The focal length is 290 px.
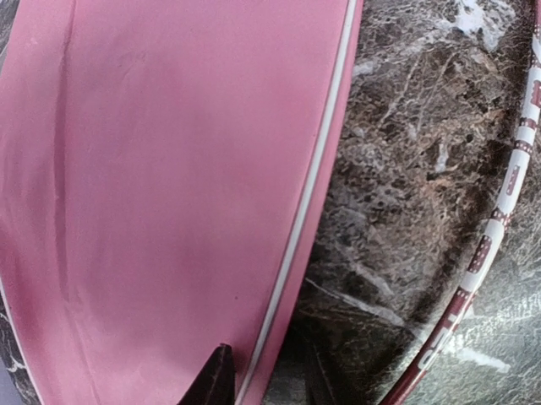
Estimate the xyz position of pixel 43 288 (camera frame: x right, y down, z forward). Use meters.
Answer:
(-0.113, 0.043, 0.115)

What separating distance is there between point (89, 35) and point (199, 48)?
0.07 metres

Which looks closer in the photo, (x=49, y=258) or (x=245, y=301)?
(x=245, y=301)

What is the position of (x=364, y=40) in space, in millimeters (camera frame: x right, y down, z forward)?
(36, -58, 87)

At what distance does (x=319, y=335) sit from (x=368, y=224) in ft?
0.14

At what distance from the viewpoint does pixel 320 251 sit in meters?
0.09

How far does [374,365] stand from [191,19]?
0.15m

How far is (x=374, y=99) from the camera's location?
0.09m

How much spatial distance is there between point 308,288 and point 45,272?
12.6 cm

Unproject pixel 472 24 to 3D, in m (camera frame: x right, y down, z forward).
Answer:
(0.080, -0.068, 0.075)

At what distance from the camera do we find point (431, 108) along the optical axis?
0.271 ft

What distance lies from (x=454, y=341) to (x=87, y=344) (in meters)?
0.16

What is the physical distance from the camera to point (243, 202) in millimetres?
90

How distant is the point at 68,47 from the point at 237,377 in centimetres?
16.8

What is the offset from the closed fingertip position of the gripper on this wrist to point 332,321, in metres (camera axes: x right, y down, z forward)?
(0.022, -0.013, 0.001)

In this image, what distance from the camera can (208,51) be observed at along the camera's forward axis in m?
0.09

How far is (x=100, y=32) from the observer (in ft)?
0.34

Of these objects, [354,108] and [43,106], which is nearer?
[354,108]

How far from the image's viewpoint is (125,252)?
4.01 inches

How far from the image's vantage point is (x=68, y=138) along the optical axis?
0.353 ft

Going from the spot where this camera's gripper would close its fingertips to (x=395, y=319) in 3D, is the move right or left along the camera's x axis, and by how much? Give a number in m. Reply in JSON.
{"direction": "right", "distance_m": 0.043}

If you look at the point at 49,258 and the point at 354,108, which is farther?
the point at 49,258

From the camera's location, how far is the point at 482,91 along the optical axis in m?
0.08

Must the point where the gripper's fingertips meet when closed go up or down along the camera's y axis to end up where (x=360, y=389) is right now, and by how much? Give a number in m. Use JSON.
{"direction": "down", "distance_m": 0.018}

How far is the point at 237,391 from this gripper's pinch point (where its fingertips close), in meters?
0.02
